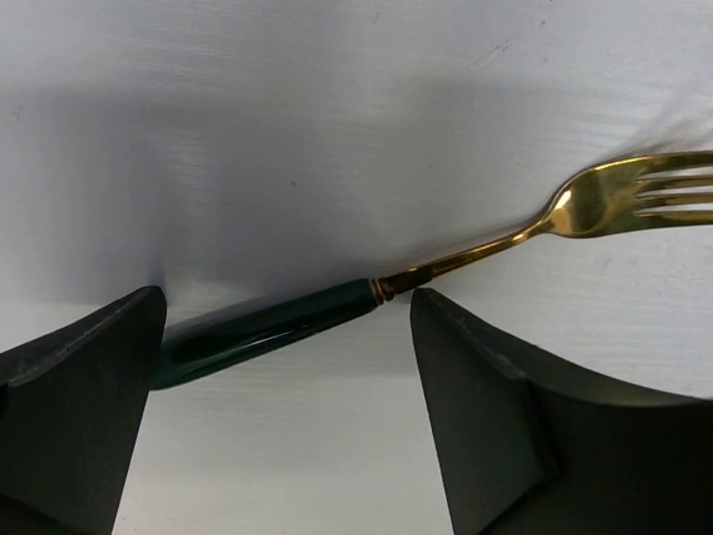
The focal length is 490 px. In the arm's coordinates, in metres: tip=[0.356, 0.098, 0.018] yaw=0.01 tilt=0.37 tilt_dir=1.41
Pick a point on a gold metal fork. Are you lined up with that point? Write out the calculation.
Gold metal fork: at (642, 192)
Where the gripper would land: (288, 297)
Offset right in the image ≈ 0.095 m
Offset up in the image ≈ 0.035 m
Image right, in the arm's axes = (cos(yaw), sin(yaw)) = (cos(0.01), sin(0.01)) = (1.000, 0.010)
Image up, in the arm's axes = (-sin(yaw), cos(yaw)) = (-0.010, 1.000)
Move = offset right · image right + offset up · image up = 0.095 · (1.000, 0.010) + 0.035 · (-0.010, 1.000) = (0.095, 0.036) m
Goal = tip + move = (0.356, 0.098) + (0.095, 0.036) = (0.451, 0.134) m
Distance to move = √(0.095² + 0.036²) = 0.102 m
Lined up (within 0.02 m)? 0.102 ≥ 0.02, so no
